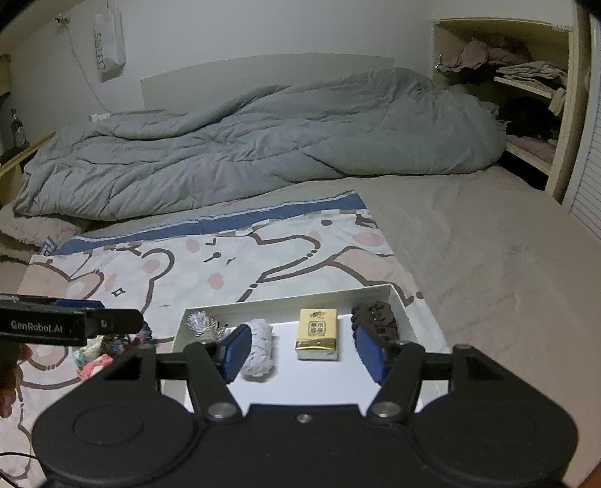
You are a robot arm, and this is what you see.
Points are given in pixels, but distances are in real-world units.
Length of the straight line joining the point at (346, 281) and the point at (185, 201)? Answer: ~540 millimeters
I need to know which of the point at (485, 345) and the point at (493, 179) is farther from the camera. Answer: That's the point at (493, 179).
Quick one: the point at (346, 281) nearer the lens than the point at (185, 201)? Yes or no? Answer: Yes
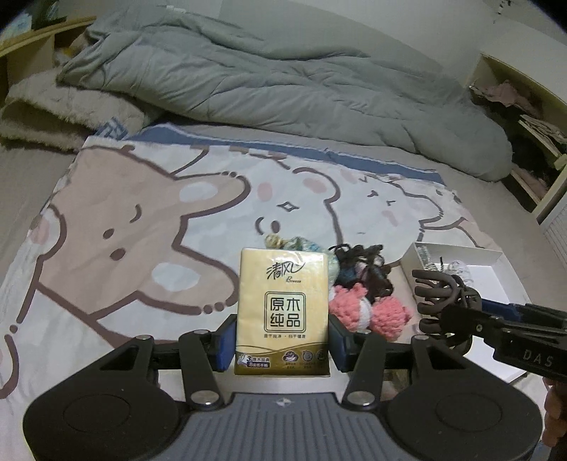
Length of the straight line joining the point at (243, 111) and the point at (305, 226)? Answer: ~393 millimeters
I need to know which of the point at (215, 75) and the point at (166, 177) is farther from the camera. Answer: That's the point at (215, 75).
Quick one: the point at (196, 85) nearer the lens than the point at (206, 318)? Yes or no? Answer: No
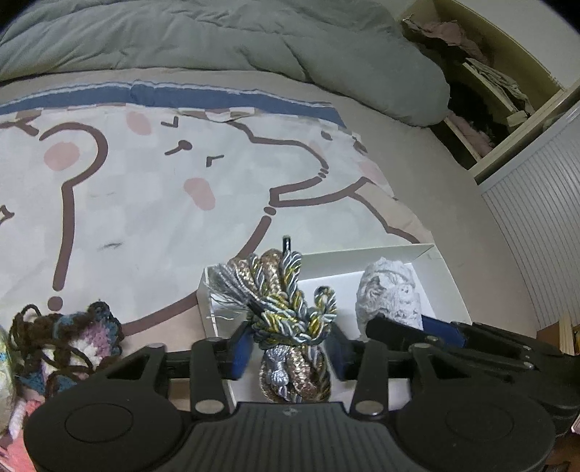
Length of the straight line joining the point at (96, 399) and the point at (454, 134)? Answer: ~1246 millimeters
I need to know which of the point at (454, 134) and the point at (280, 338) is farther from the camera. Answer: That's the point at (454, 134).
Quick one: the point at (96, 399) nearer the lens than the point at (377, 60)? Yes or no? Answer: Yes
